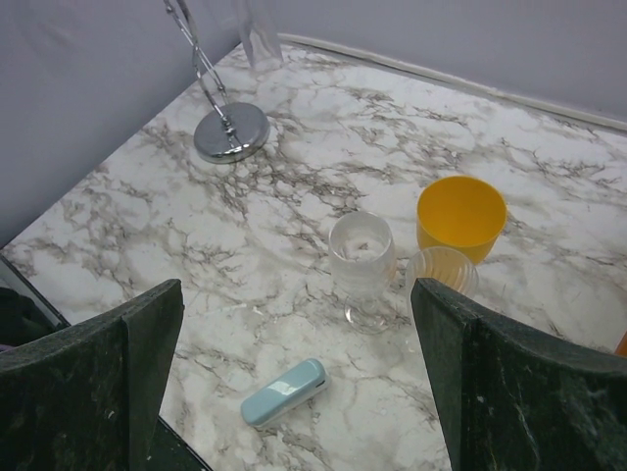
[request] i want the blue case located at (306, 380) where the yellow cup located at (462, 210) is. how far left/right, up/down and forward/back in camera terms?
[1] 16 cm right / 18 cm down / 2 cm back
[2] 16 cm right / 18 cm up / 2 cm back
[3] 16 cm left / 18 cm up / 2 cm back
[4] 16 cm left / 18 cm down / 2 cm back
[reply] [2]
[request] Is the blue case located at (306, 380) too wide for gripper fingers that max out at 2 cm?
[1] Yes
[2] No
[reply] [1]
